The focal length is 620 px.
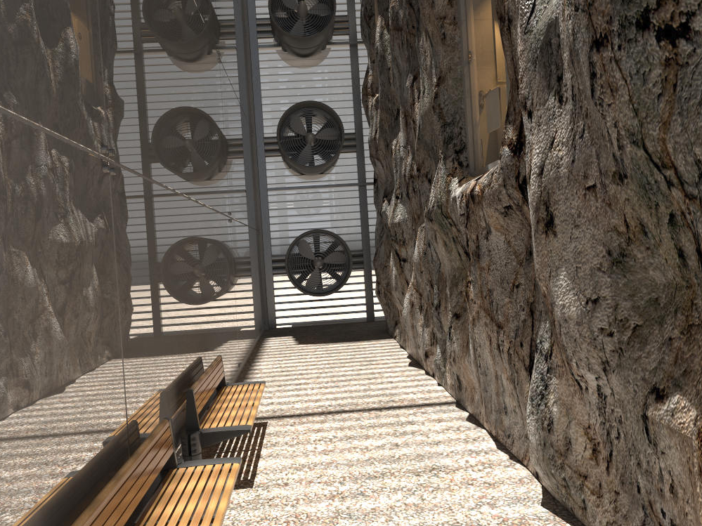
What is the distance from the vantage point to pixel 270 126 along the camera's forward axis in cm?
1613

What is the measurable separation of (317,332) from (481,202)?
967 centimetres

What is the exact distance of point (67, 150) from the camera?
3.14 m

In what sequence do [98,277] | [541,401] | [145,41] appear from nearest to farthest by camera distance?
1. [98,277]
2. [541,401]
3. [145,41]

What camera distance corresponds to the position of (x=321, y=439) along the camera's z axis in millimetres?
6293

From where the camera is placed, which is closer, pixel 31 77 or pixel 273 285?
pixel 31 77

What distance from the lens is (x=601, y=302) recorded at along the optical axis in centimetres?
358

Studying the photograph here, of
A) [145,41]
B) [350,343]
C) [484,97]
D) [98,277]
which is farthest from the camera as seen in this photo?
[350,343]

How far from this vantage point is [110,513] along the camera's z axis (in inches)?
118

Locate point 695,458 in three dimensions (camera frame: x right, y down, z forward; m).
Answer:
(1.56, 0.88, 2.82)

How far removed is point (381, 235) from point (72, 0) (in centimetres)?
1085

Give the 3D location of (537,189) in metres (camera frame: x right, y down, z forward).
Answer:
(1.23, -0.48, 4.09)

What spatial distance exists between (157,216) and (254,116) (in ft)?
37.4

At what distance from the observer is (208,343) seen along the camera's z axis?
7.05m

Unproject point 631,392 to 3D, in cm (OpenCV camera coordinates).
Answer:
(154, 71, 342)

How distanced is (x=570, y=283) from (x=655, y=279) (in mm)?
563

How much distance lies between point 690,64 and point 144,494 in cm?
353

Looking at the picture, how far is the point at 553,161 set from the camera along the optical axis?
3933 millimetres

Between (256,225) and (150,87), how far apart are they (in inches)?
398

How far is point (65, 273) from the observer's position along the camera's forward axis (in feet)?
9.91

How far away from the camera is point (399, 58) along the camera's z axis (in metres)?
9.79

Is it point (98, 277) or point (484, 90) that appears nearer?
point (98, 277)

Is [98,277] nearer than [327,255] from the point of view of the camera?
Yes
